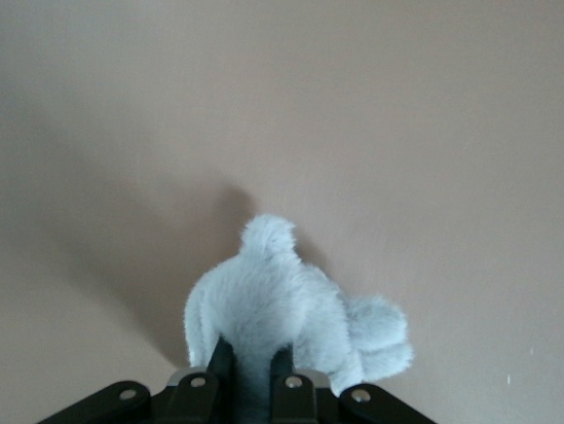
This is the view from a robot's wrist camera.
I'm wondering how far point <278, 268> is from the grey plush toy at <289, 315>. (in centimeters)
approx. 1.9 cm
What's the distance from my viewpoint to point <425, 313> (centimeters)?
approx. 23.6 cm
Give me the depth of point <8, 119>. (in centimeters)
approx. 17.3 cm
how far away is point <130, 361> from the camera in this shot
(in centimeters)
approx. 20.2 cm
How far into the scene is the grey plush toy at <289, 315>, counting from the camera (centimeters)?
approx. 14.6 cm
